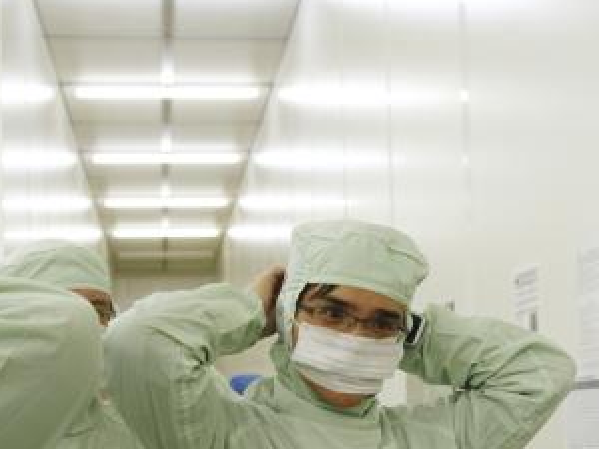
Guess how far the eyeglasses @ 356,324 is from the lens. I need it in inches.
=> It's about 53.5 inches away.
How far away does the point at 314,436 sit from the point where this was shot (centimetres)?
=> Estimated at 135.1 centimetres.
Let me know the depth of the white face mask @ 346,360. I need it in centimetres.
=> Looks like 133.5 centimetres.
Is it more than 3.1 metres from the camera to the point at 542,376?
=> no
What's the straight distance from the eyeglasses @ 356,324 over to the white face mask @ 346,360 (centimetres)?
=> roughly 5.4 centimetres
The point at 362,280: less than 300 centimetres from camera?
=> yes
